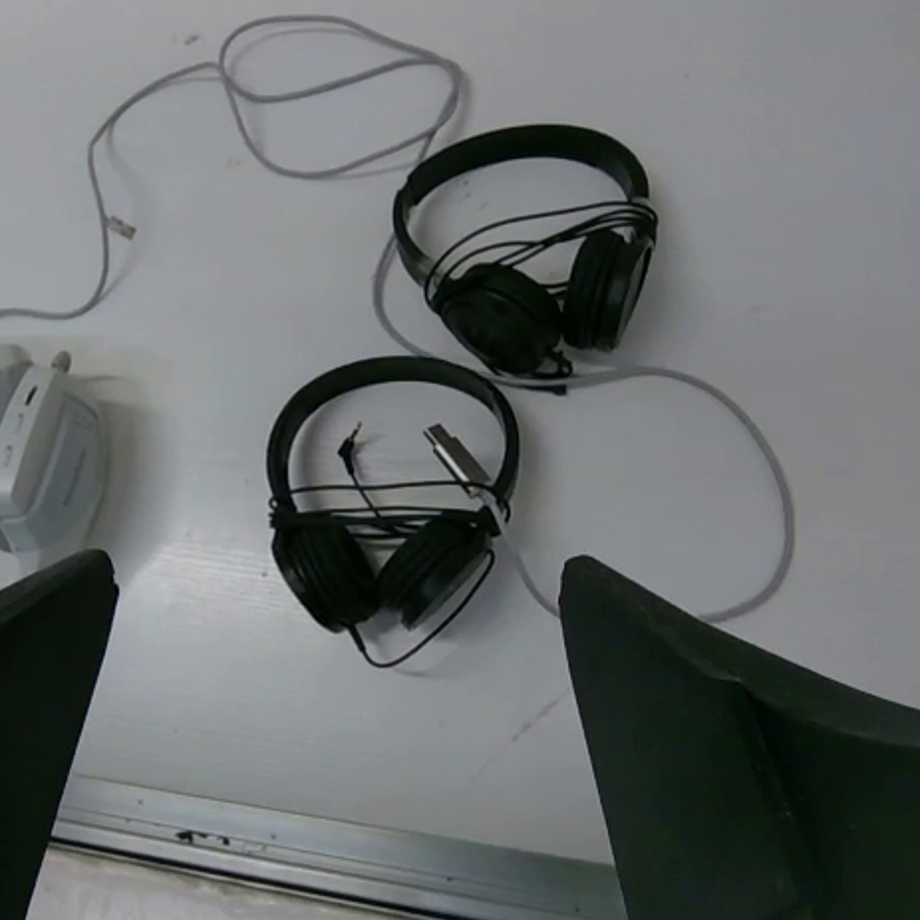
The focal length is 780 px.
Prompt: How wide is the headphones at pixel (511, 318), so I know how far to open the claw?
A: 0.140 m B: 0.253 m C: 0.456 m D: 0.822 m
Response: A

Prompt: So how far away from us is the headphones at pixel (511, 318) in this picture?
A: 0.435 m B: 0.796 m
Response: A

